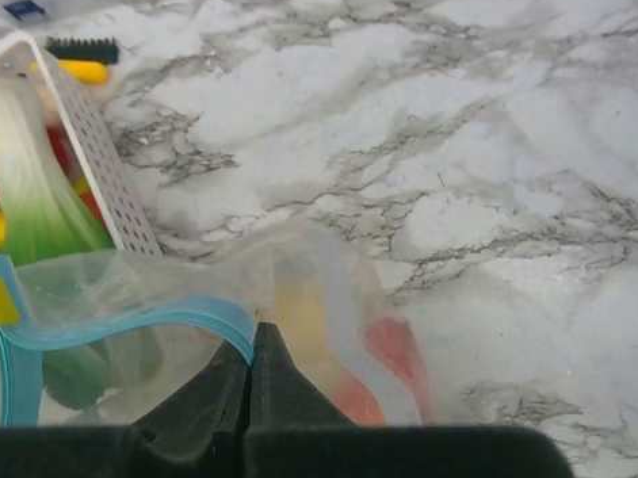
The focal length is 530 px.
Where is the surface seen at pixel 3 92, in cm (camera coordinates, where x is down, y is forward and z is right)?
(-9.6, 33.5, -20.6)

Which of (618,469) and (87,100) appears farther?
(87,100)

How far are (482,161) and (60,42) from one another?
0.39 metres

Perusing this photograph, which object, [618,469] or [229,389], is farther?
[618,469]

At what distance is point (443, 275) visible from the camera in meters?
0.39

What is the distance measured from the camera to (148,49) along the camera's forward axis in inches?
18.40

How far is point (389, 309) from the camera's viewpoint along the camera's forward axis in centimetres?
39.5

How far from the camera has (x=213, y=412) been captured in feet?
0.27

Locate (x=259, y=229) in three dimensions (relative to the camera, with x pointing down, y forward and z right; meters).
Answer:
(-0.007, 0.423, -0.048)

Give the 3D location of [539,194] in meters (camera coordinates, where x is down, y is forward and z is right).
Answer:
(-0.031, 0.387, 0.155)

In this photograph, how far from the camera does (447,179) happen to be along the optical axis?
40.1cm

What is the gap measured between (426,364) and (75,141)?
302mm

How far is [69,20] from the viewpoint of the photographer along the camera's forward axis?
1.604 feet

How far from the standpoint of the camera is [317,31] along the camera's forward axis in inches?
17.25

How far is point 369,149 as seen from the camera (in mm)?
416

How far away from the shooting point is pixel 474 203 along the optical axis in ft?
1.30

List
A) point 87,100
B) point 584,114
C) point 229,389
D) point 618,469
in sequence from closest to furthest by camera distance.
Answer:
point 229,389
point 618,469
point 584,114
point 87,100

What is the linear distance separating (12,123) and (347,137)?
237 mm

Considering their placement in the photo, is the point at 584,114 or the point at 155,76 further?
the point at 155,76

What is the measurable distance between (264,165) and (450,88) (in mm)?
153

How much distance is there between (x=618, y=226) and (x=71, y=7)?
0.49 metres

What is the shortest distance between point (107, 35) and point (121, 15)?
0.02 meters

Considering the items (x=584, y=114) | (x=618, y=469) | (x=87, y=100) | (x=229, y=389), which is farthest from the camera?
(x=87, y=100)
